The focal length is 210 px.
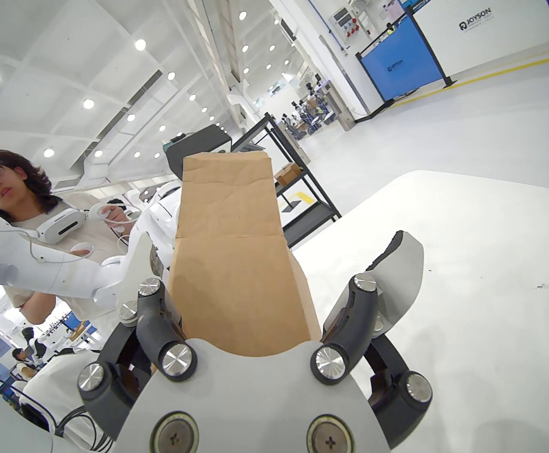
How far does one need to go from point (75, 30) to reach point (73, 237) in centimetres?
358.3

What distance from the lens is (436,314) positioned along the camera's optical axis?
22.7cm

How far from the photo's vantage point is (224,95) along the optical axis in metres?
5.49

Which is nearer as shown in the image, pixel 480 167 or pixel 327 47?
pixel 480 167

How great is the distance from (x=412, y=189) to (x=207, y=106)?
627.9 cm

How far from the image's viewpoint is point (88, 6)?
2.31 m

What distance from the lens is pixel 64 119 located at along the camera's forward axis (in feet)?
10.80

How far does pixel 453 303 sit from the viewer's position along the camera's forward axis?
222mm

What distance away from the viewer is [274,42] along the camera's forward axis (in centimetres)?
485.4

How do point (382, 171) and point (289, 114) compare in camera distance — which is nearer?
point (382, 171)

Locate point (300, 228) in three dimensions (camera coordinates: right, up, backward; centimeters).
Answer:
(26.3, -5.4, -147.6)

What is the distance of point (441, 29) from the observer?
6.942ft

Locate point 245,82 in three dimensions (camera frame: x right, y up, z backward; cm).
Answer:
(-43.4, 354.0, -516.2)

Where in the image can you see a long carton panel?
[232, 245]

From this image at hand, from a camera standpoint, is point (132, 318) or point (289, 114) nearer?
point (132, 318)

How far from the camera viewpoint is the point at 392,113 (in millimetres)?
3338

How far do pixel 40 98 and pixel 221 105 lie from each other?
380.4 cm

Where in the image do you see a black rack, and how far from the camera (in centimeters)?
(312, 221), 143.5 centimeters

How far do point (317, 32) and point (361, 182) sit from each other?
2.79 metres
